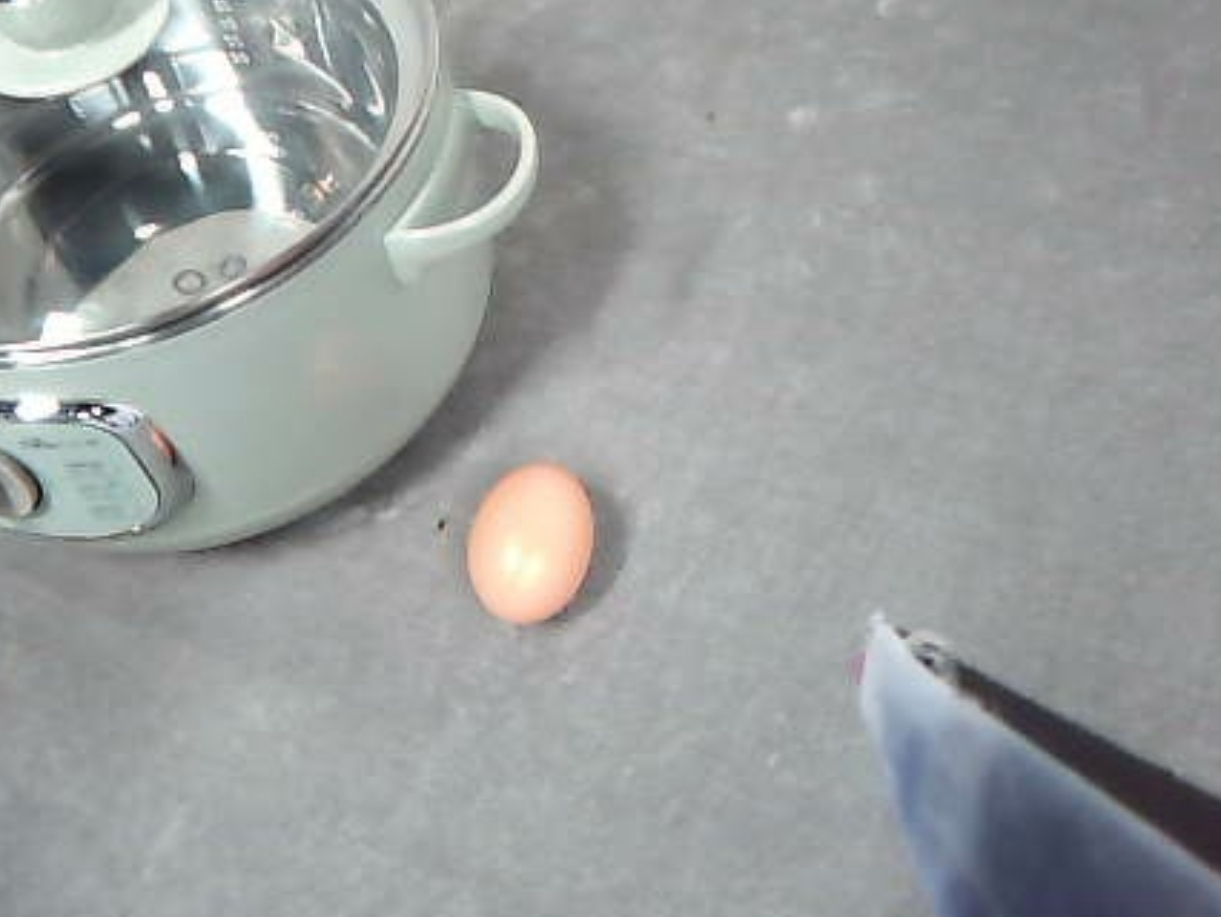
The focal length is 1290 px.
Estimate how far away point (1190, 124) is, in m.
0.53
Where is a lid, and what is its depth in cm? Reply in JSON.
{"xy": [107, 116], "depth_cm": 53.8}
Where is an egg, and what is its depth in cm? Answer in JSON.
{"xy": [534, 522], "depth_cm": 43.5}
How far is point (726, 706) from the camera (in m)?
0.43
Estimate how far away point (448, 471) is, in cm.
49.6
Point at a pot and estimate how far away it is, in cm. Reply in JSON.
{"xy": [133, 224], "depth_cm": 56.7}
